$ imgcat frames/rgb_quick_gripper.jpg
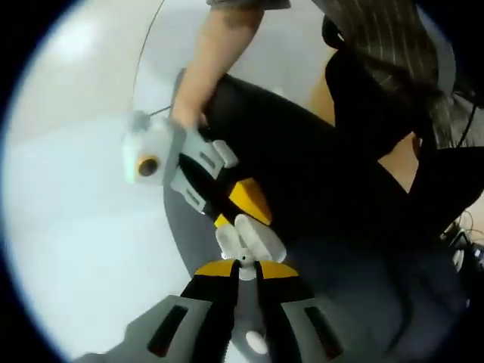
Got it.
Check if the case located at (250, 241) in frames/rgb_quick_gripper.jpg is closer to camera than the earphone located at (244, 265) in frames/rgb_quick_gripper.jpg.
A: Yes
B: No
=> B: No
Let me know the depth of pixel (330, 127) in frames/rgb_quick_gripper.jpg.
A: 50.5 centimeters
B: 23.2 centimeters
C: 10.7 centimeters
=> C: 10.7 centimeters
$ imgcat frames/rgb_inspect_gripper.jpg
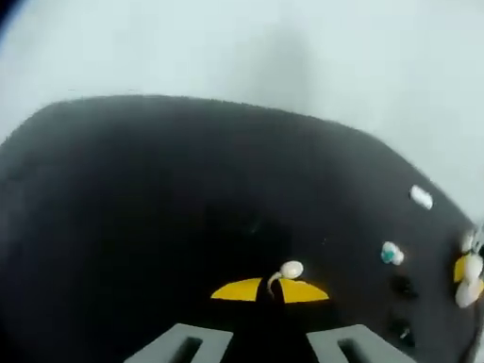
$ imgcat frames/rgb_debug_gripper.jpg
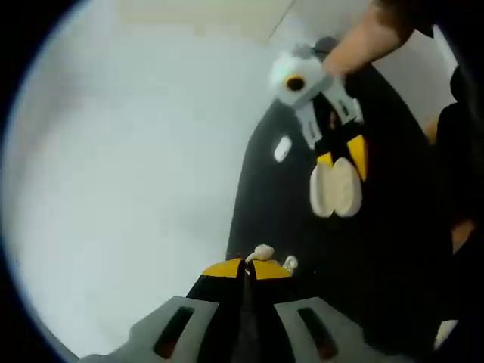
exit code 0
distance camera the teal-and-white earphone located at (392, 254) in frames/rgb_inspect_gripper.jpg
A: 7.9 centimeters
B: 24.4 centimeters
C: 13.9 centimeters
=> C: 13.9 centimeters
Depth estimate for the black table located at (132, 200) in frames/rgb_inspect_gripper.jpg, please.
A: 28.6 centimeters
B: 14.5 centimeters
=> B: 14.5 centimeters
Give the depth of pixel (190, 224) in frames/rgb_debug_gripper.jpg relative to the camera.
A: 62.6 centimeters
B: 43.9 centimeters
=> A: 62.6 centimeters
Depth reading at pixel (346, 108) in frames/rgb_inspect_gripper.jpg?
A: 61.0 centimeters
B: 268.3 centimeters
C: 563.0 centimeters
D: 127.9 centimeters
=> A: 61.0 centimeters
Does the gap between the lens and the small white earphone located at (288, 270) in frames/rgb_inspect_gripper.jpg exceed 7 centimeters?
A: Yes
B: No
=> A: Yes
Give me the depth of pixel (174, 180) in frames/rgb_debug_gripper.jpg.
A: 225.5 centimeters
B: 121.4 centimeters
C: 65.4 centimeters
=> C: 65.4 centimeters
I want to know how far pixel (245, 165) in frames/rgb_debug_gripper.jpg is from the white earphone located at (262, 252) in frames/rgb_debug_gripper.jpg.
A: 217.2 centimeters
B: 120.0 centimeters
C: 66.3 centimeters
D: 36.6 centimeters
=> C: 66.3 centimeters
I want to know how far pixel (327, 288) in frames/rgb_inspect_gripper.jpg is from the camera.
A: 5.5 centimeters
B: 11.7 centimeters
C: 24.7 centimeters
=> B: 11.7 centimeters
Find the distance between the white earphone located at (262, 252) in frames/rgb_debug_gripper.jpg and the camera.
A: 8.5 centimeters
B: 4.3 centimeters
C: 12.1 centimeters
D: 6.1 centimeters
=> C: 12.1 centimeters
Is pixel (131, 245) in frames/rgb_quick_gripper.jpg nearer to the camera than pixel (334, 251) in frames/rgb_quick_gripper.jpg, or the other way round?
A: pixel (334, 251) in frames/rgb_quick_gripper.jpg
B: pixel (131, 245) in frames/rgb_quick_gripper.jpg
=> A: pixel (334, 251) in frames/rgb_quick_gripper.jpg
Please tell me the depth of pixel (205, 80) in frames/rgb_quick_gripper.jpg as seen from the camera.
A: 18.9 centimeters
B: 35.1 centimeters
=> A: 18.9 centimeters
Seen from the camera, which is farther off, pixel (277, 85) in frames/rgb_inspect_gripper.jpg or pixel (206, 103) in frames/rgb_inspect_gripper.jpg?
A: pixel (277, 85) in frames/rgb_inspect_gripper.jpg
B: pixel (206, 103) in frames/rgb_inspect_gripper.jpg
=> A: pixel (277, 85) in frames/rgb_inspect_gripper.jpg
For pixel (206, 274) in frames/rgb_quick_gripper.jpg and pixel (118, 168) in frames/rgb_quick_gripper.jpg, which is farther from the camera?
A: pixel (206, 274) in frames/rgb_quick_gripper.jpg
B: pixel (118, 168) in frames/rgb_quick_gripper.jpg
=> B: pixel (118, 168) in frames/rgb_quick_gripper.jpg
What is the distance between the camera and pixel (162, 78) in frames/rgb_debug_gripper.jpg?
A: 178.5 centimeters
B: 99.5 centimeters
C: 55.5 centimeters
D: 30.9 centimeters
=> C: 55.5 centimeters
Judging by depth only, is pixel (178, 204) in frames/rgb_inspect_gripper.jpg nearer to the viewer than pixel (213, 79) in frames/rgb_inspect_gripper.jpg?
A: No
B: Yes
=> B: Yes
